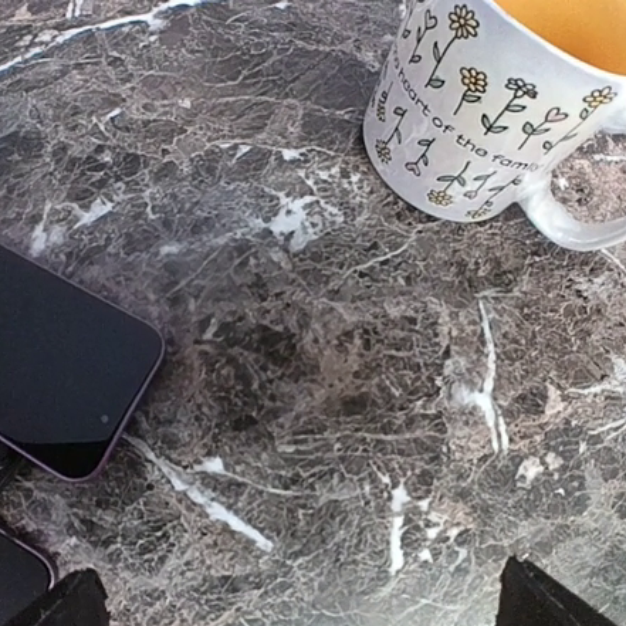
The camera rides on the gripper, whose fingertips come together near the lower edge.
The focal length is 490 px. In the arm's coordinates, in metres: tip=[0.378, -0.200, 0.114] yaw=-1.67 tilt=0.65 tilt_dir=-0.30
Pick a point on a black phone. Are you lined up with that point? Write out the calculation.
Black phone: at (40, 361)
Where the gripper would land, going straight down: (267, 529)
Error right in the picture ≈ -0.091 m
Error up in the picture ≈ 0.066 m
Picture right, in the arm's axes = (cos(yaw), sin(yaw)) = (cos(-1.67), sin(-1.67)) = (-0.099, -0.995)
Picture up, in the arm's axes = (-sin(yaw), cos(yaw)) = (0.995, -0.099)
Move = error right × picture right + error up × picture up = -0.091 × (-0.099, -0.995) + 0.066 × (0.995, -0.099) = (0.075, 0.084) m
Goal = tip + move = (0.378, -0.200) + (0.075, 0.084) = (0.453, -0.116) m
Distance to move = √(0.075² + 0.084²) = 0.113 m
Lined up (within 0.02 m)? 0.113 ≥ 0.02, so no
